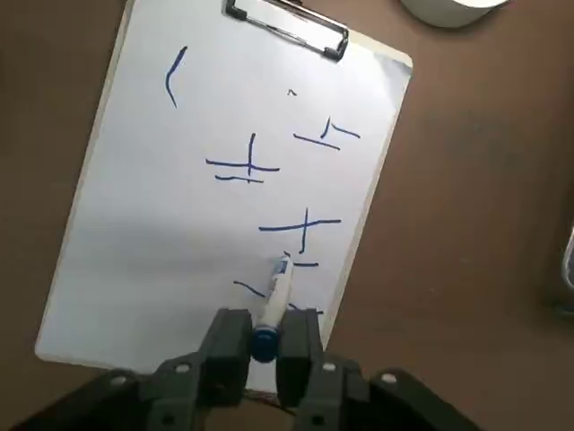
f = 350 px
Q: Estimate how far from the lens the surface at [367, 211] is.
A) 11.7 in
B) 6.9 in
A: A)
Q: Give me the range from the camera to the surface at [155, 169].
A) 10.1 in
B) 5.3 in
C) 19.2 in
D) 2.8 in
A: A)
Q: From the camera's point of view, is the surface at [467, 310] more than 20 in away?
A) Yes
B) No
A: B)
Q: Tell me whether the surface at [280, 72] is closer to the camera than the surface at [514, 333].
A) Yes
B) No
A: A)
